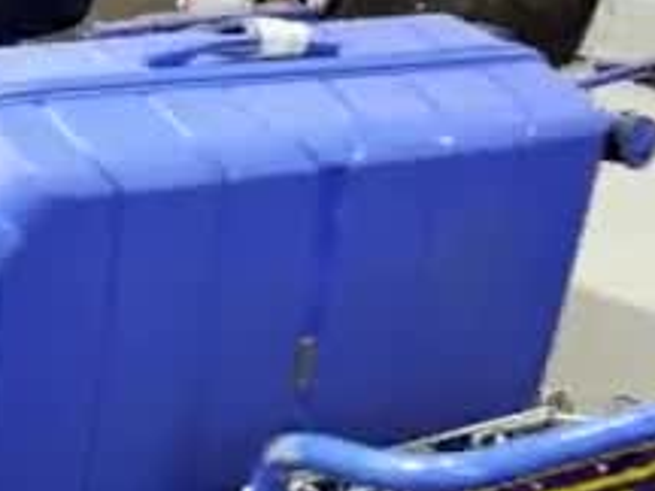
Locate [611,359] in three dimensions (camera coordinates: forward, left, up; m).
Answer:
(4.28, -0.65, -0.26)

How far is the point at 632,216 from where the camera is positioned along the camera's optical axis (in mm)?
5518

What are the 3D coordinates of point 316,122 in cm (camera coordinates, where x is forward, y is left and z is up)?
(152, 1, 10)

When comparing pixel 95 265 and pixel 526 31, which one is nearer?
pixel 95 265

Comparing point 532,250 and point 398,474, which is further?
point 532,250

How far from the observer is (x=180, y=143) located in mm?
1451

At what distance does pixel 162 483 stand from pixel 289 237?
0.78ft

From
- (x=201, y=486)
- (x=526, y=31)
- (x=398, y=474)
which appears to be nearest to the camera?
(x=398, y=474)

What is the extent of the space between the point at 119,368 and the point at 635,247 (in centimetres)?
390

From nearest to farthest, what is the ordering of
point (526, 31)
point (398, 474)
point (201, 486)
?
point (398, 474) < point (201, 486) < point (526, 31)

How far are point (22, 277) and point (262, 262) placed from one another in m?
0.21

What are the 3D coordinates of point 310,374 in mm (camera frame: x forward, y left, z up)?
(1576, 14, -110)

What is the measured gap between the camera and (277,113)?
59.6 inches

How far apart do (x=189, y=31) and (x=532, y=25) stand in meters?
0.95

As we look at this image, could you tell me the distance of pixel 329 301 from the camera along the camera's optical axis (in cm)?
155

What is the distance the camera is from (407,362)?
1.63 m

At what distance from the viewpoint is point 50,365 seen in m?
1.43

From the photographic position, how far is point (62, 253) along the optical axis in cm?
138

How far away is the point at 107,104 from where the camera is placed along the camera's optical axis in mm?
1467

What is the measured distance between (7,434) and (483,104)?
50cm

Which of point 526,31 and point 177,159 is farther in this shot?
point 526,31

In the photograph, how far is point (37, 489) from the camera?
1.49 m

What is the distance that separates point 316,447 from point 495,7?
1.33m
